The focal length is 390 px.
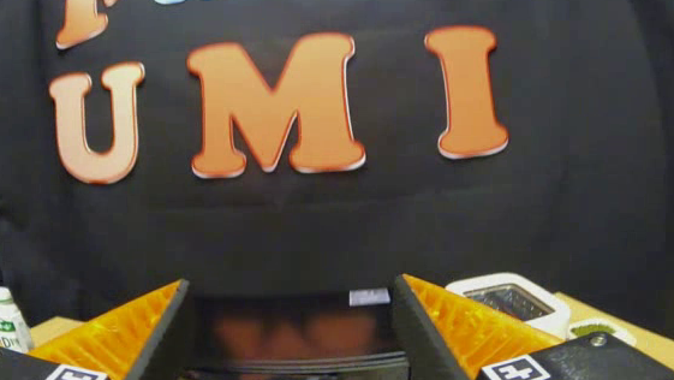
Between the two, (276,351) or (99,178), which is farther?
(99,178)

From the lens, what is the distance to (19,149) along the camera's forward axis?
721 millimetres

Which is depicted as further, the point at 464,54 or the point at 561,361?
the point at 464,54

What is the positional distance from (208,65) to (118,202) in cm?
37.8

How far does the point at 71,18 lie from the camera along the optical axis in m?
0.728

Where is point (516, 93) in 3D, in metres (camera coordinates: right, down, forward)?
(0.366, -0.205, 0.712)

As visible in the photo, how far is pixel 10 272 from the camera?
0.729 metres

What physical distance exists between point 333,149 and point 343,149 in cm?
1.7

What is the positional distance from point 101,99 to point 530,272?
993 mm

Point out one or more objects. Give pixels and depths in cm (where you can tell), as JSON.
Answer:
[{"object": "greenish plate", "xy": [597, 327]}, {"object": "green label", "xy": [9, 320], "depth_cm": 35.0}, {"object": "white appliance", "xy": [510, 300], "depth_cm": 42.3}]

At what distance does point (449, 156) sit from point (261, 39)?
452mm

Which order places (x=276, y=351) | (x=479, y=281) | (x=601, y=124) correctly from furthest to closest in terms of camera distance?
(x=601, y=124), (x=479, y=281), (x=276, y=351)

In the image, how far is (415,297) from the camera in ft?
0.455

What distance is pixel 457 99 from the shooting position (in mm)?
711

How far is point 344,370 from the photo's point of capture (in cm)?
28.3

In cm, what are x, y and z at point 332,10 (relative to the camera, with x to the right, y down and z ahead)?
(-0.2, -40.8, 71.0)

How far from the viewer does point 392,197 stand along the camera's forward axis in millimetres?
713

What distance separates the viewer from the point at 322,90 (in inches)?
27.90
